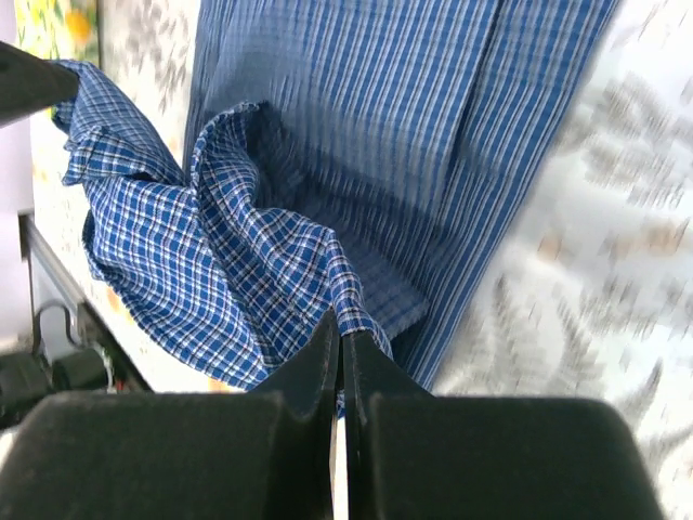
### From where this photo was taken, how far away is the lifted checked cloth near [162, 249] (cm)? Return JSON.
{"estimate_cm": 20.2}

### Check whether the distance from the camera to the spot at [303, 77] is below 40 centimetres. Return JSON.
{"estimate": true}

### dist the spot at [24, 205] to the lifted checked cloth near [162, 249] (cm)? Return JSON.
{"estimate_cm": 64.2}

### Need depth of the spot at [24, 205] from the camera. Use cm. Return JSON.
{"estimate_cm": 67.3}

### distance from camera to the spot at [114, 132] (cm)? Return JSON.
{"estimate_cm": 21.2}

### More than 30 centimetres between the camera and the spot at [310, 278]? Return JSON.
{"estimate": false}

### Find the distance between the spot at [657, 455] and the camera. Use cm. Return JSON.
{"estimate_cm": 18.1}

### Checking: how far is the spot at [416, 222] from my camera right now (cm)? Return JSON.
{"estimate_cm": 22.0}

